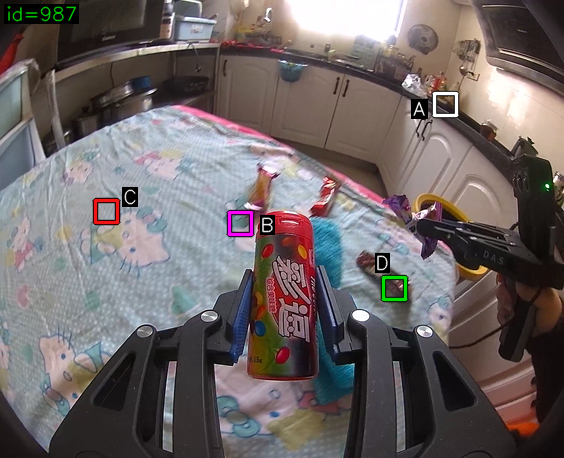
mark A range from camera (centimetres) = 72.5
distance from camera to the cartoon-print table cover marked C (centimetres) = 21.8
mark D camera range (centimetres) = 21.4
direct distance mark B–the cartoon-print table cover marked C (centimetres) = 18.7
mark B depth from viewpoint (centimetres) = 25.1
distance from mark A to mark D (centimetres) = 108.9
